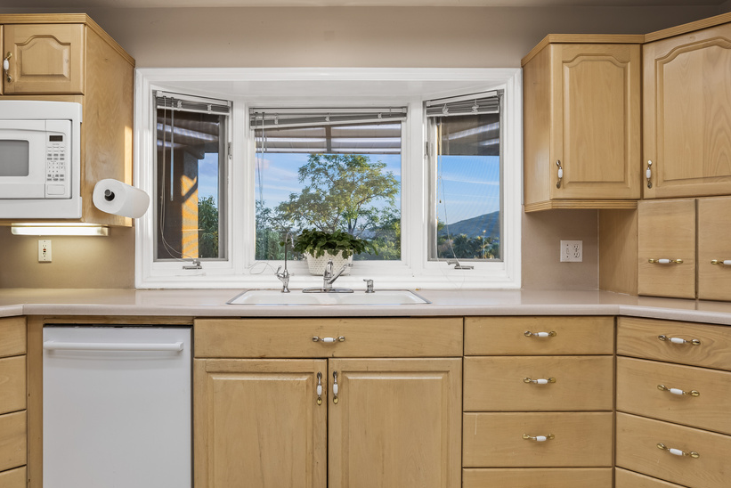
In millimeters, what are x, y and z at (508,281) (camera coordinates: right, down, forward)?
(720, 191, 2384)

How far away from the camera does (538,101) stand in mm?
2194

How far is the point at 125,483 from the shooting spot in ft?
5.55

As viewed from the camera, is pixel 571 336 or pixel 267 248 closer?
pixel 571 336

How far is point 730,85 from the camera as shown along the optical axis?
6.00ft

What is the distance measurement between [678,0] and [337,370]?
2389 millimetres

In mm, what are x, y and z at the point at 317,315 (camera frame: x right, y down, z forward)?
(-172, 257, 1688)

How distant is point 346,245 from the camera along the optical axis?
2.38 metres

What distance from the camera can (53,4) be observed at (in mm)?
2344

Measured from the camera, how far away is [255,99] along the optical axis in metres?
2.54

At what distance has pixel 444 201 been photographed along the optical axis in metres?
2.55

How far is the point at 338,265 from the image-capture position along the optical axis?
2.42 metres

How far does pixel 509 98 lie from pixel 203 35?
1553 millimetres

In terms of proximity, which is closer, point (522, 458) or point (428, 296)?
point (522, 458)

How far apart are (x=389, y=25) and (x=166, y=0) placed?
3.54 ft

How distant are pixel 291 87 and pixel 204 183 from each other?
68 centimetres

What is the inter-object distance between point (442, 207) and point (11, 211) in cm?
196

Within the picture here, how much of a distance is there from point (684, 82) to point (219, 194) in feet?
7.15

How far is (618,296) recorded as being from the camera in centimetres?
207

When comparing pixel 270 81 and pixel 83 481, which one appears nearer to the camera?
pixel 83 481

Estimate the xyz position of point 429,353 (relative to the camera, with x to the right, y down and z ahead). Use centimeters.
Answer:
(23, 40, 171)
